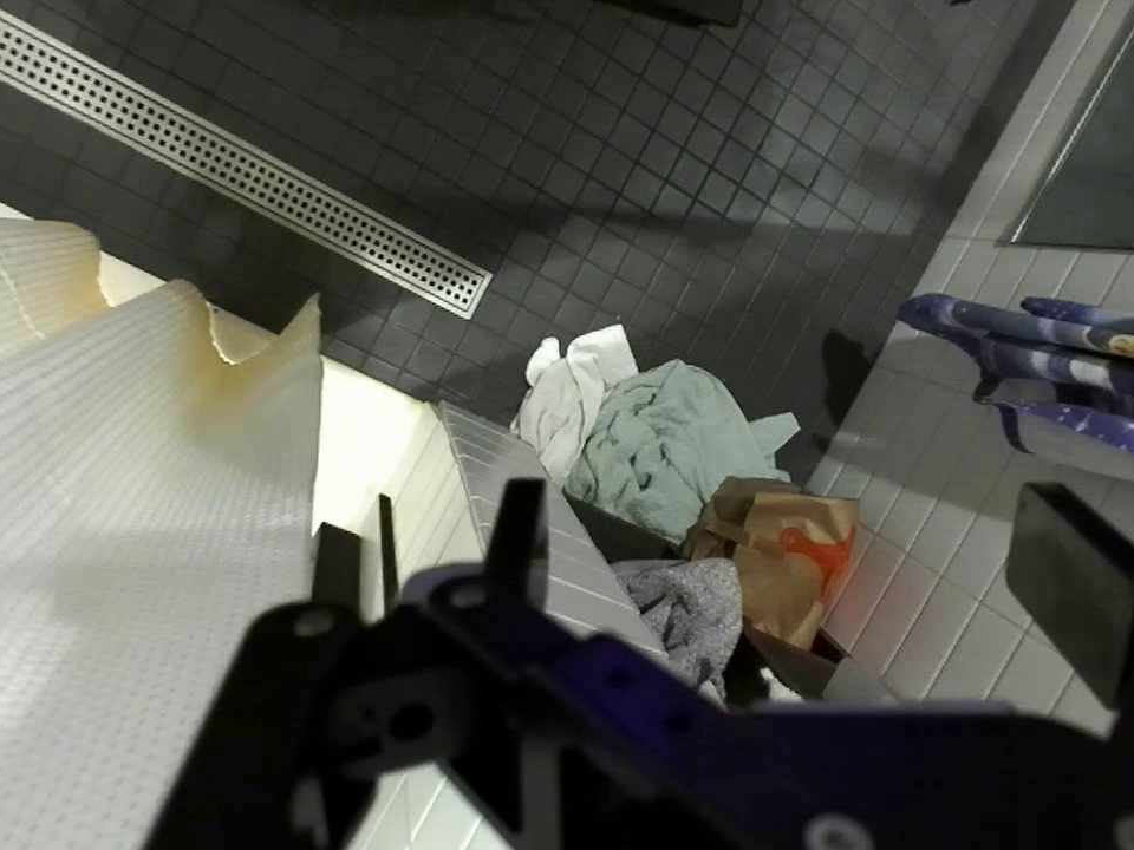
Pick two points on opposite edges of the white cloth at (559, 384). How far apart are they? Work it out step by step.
Real span: about 12.3 cm
Edges: (528, 364), (598, 410)
Span in the image = sqrt((598 - 528)^2 + (410 - 364)^2) = 84 px
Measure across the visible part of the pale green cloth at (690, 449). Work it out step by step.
Real span: about 25.4 cm
Edges: (653, 531), (720, 384)
Span in the image = sqrt((720 - 653)^2 + (531 - 384)^2) = 162 px
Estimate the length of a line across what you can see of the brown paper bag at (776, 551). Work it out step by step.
Real span: about 21.2 cm
Edges: (701, 517), (834, 578)
Span in the image = sqrt((834 - 701)^2 + (578 - 517)^2) = 146 px
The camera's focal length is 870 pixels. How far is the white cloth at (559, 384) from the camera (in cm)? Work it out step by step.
Depth = focal length * real span / span in the image = 870 * 12.3 / 84 = 127.4 cm
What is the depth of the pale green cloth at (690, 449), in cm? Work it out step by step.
Depth = focal length * real span / span in the image = 870 * 25.4 / 162 = 136.4 cm
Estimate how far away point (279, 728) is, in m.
0.090
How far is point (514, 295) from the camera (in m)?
1.243
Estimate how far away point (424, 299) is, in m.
1.208
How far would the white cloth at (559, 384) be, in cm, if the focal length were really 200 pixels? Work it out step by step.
Depth = focal length * real span / span in the image = 200 * 12.3 / 84 = 29.3 cm
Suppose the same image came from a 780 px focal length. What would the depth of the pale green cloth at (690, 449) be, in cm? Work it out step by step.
Depth = focal length * real span / span in the image = 780 * 25.4 / 162 = 122.3 cm
